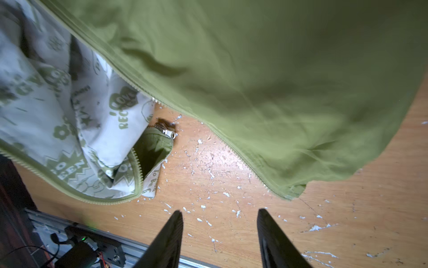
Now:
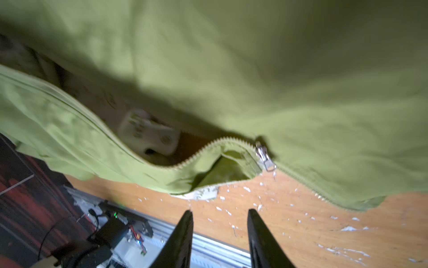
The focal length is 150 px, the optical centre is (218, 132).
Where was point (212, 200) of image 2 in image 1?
[193, 211]
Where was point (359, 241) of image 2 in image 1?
[325, 241]
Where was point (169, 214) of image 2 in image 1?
[146, 234]
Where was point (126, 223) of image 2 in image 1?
[95, 249]
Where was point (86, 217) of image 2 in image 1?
[44, 248]
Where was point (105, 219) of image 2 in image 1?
[68, 247]
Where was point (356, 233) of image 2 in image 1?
[321, 232]
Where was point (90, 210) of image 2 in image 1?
[53, 236]
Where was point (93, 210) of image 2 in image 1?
[56, 236]
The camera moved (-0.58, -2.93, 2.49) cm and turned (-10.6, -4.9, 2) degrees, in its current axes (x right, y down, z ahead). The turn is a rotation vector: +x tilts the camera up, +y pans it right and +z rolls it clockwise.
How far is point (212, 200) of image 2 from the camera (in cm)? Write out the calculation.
Same point in image 1: (193, 211)
Lens distortion: small, but non-square pixels can throw off triangulation
Depth by eye ~ 24.2 cm
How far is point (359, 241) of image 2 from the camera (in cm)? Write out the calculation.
Same point in image 1: (325, 241)
Lens distortion: small, but non-square pixels can throw off triangulation
Depth by eye ~ 17.2 cm
